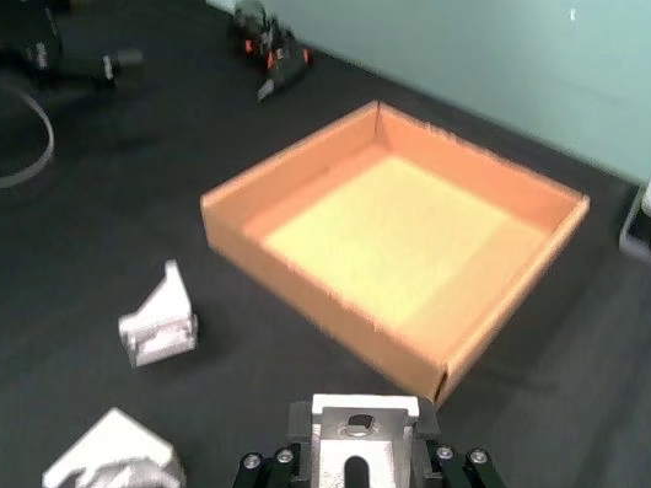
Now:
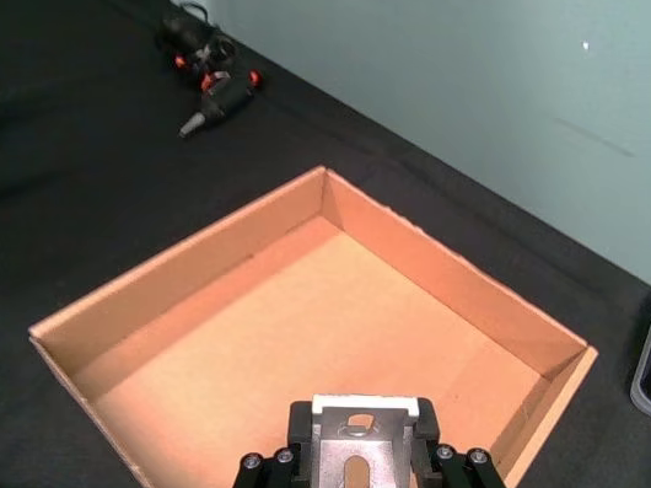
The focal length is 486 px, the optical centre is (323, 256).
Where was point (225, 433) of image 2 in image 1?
[332, 271]
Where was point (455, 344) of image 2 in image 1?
[486, 218]
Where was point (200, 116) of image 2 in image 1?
[271, 84]
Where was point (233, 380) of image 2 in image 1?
[331, 243]
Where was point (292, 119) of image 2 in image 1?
[340, 85]
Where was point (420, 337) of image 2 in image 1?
[460, 215]
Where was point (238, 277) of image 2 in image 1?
[321, 184]
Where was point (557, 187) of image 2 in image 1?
[559, 140]
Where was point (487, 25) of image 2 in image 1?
[488, 6]
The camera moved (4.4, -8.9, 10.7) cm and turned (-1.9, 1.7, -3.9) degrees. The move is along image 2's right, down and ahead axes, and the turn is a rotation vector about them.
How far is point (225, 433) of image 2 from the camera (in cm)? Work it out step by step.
In image 1: (332, 271)
Lens distortion: small
Corrected for the turn = (332, 271) rotated by (1.9, -1.7, 3.9) degrees = (317, 255)
Shift in y = 255 - 433 = -178 px
Pixels from centre = 255 - 256 = -1 px
Depth = (focal length * move down - pixels from centre * move ahead) / shift = (486 * (-8.9) - (-1) * 10.7) / (-178) = (-4325.4 - (-10.7)) / (-178) = -4314.7 / (-178) = 24.2 cm
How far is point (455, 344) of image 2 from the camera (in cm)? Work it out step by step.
In image 1: (486, 218)
Lens distortion: small
Corrected for the turn = (486, 218) rotated by (1.9, -1.7, 3.9) degrees = (473, 213)
Shift in y = 213 - 344 = -131 px
Pixels from centre = 213 - 256 = -43 px
Depth = (focal length * move down - pixels from centre * move ahead) / shift = (486 * (-8.9) - (-43) * 10.7) / (-131) = (-4325.4 - (-460.1)) / (-131) = -3865.3 / (-131) = 29.5 cm
